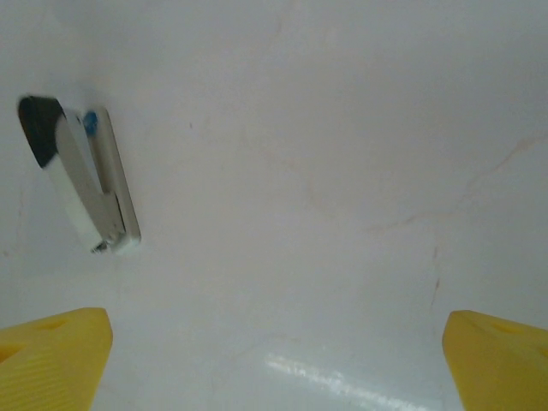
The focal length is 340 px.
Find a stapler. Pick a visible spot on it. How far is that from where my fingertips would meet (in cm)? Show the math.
Where the fingertips would meet: pixel (277, 325), depth ≈ 9.4 cm
Stapler: pixel (81, 183), depth ≈ 27.1 cm
Forward = object depth − fingertip depth = 27.1 − 9.4 = 17.7 cm
Right of the fingertips ≈ -15.6 cm
Down from the fingertips ≈ -5.1 cm
Distance = √(forward² + right² + down²) = √(17.7² + (-15.6)² + (-5.1)²) = 24.1 cm
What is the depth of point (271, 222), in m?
0.219
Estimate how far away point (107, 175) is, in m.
0.300
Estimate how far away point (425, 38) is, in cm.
17.8
